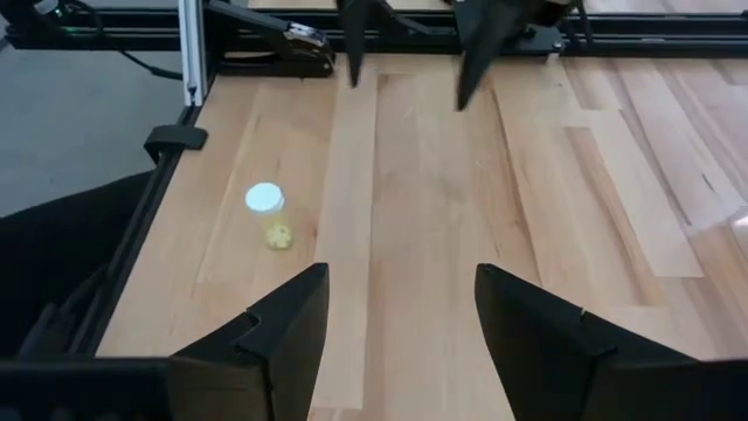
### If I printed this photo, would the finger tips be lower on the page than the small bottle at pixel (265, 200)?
yes

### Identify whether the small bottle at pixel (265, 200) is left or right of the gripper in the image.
left

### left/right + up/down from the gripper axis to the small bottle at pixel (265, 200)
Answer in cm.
left 8.9, down 3.4

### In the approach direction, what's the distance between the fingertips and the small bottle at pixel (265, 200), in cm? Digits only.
16.7

